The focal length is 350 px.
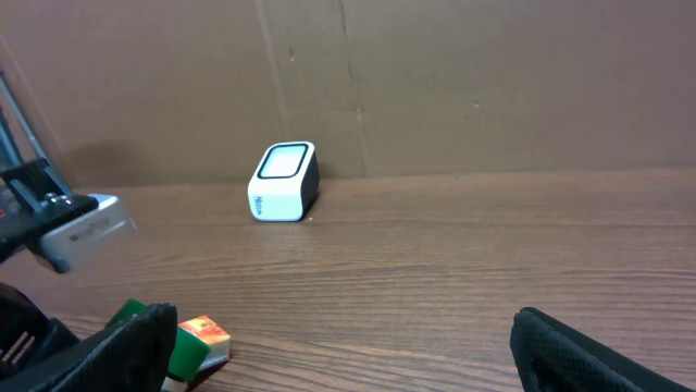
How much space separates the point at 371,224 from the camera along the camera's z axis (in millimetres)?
499

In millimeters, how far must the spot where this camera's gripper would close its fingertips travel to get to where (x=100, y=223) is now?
174

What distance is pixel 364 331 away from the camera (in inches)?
12.90

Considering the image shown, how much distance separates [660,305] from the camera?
302mm

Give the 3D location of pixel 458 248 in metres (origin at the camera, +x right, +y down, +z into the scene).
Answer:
(0.135, 0.064, 0.418)

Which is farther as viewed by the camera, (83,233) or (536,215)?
(536,215)

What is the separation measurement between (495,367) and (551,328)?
0.234 meters

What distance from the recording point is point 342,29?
1.818 ft

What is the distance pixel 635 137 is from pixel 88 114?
1.026 meters

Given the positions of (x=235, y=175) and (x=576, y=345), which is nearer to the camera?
(x=576, y=345)

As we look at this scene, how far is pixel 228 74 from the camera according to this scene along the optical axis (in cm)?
63.8

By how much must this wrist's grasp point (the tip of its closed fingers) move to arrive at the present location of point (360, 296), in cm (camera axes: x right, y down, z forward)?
(1.7, 7.2, 27.6)

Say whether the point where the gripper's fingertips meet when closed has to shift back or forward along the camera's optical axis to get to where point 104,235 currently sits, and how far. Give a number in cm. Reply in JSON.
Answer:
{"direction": "forward", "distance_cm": 10.5}

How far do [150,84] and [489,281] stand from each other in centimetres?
69.7

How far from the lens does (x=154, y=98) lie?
2.304 feet

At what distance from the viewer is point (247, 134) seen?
68.4 cm

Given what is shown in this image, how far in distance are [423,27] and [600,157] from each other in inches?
13.22

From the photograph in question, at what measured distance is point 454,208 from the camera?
50.5 cm

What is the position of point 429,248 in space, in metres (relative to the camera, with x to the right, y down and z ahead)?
(0.102, 0.066, 0.428)

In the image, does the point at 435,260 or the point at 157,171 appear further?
the point at 157,171

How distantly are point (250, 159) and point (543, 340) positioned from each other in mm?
677

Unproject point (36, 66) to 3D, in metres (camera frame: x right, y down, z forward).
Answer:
(-0.656, -0.271, 0.743)

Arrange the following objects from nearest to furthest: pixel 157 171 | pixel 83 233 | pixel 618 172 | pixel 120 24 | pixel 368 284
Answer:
pixel 83 233 < pixel 368 284 < pixel 618 172 < pixel 120 24 < pixel 157 171

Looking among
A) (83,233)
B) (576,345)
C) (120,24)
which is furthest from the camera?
(120,24)

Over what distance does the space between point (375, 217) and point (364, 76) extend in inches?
9.20

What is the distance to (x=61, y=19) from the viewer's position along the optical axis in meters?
0.676

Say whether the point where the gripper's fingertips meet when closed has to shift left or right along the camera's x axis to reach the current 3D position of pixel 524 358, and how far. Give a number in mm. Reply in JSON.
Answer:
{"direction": "right", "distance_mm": 46}
